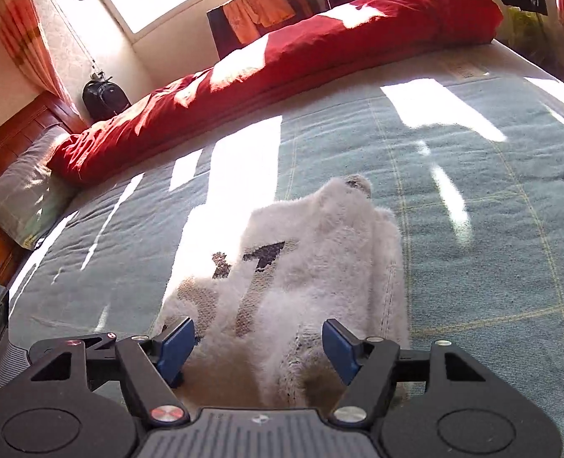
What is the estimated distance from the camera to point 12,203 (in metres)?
0.935

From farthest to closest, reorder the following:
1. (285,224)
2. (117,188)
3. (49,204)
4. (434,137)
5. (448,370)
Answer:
(49,204)
(117,188)
(434,137)
(285,224)
(448,370)

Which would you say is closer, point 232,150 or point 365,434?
point 365,434

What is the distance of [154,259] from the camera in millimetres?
491

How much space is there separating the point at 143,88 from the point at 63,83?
845 mm

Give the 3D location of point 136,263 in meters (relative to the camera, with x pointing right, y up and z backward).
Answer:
(-0.259, -0.059, -0.508)

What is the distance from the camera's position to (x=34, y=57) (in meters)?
1.131

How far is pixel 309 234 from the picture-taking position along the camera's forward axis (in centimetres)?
26.5

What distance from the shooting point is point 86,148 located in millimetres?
1185

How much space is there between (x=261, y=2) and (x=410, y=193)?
5.512ft

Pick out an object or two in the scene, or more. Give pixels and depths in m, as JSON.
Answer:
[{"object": "red quilt", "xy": [312, 42], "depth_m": 0.709}, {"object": "sweater", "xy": [312, 258], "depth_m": 0.245}, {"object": "grey pillow", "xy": [21, 191], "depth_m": 0.980}]

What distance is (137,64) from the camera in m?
2.238

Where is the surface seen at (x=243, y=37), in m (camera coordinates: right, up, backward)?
(-0.209, 1.162, -1.604)

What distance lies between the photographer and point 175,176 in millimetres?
737

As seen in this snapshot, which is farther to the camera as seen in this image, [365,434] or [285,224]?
[285,224]

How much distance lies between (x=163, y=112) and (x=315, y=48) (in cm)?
51.7

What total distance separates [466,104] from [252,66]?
22.84 inches

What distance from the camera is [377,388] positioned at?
0.065 metres
